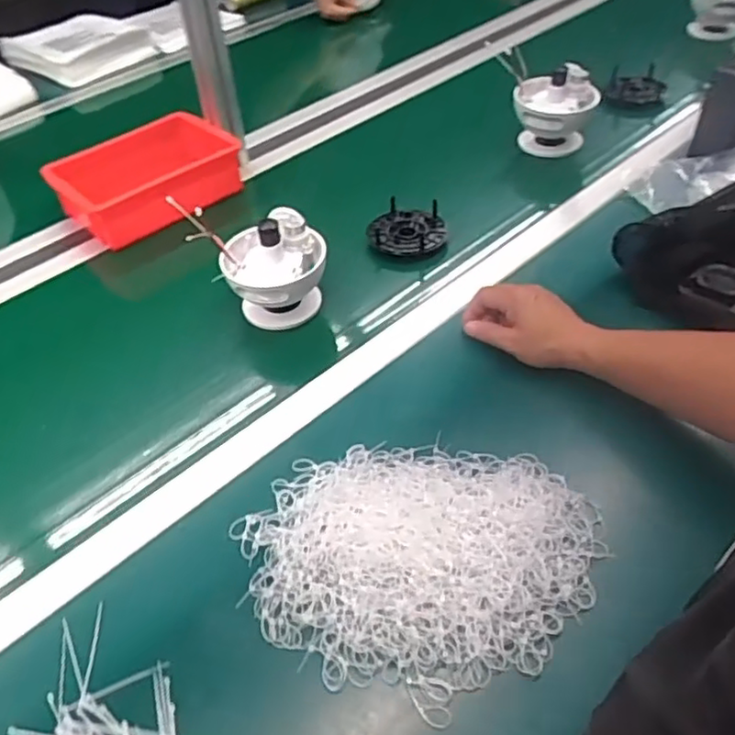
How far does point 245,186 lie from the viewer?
3.303 ft

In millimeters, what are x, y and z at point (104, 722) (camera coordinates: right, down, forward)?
(-189, 255, 463)

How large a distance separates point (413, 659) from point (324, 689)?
0.226ft

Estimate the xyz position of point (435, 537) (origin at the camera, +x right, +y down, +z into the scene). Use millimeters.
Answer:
(53, 134, 523)

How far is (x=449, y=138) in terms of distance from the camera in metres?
1.071

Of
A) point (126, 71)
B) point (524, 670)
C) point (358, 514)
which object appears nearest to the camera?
point (524, 670)

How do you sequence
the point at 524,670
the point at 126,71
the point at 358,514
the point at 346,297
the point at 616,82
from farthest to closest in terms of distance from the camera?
the point at 126,71 → the point at 616,82 → the point at 346,297 → the point at 358,514 → the point at 524,670

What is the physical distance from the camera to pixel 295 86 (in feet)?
5.499

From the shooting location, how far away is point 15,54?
137.4 cm

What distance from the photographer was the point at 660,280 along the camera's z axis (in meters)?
0.747

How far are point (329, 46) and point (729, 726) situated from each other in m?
1.572

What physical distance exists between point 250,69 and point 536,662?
1510mm

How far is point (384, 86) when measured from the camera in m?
1.257

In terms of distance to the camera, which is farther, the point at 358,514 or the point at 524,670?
the point at 358,514

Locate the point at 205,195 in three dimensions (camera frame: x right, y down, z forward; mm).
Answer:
(-241, -254, 964)

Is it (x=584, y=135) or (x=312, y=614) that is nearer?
(x=312, y=614)

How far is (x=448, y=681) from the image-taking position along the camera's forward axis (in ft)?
1.558

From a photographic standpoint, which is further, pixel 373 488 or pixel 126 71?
pixel 126 71

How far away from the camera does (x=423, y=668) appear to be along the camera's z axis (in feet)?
1.577

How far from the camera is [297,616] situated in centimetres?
50.8

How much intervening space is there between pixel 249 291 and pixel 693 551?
1.633 feet

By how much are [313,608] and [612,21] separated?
1.468 metres

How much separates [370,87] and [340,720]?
1.101m
